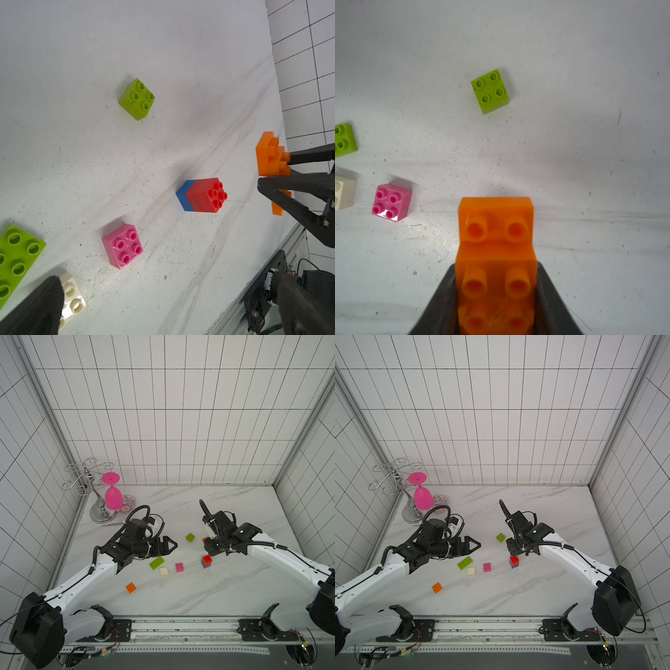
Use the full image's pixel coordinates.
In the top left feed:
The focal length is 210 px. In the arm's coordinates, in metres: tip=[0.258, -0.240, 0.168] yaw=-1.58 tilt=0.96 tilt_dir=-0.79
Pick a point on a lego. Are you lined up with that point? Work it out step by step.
Lego: pixel (123, 245)
Going straight down, the gripper lands at: (61, 243)
Offset right in the picture ≈ 0.053 m
Offset up in the picture ≈ -0.006 m
Picture right, in the arm's axes = (cos(yaw), sin(yaw)) = (cos(-1.58), sin(-1.58)) = (-0.009, -1.000)
Picture up, in the arm's axes = (-sin(yaw), cos(yaw)) = (1.000, -0.009)
Move = offset right × picture right + offset up × picture up = 0.053 × (-0.009, -1.000) + (-0.006) × (1.000, -0.009) = (-0.006, -0.053) m
Target = tip + move = (0.258, -0.240) + (-0.006, -0.053) = (0.252, -0.293) m
Distance to move = √((-0.006)² + (-0.053)²) = 0.053 m
Lined up (within 0.02 m)? 0.053 ≥ 0.02, so no
